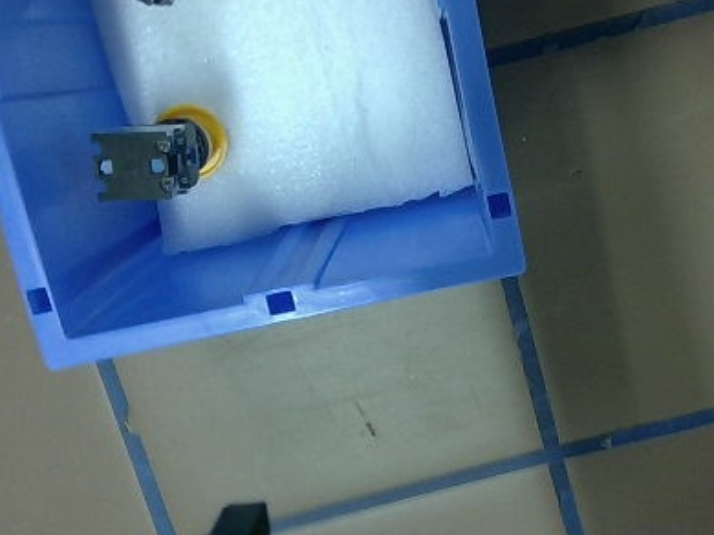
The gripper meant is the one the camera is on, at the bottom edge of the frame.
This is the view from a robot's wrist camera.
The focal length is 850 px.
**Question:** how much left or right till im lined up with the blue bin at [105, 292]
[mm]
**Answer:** 174 millimetres left

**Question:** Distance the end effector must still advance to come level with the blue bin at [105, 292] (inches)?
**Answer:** roughly 8.9 inches

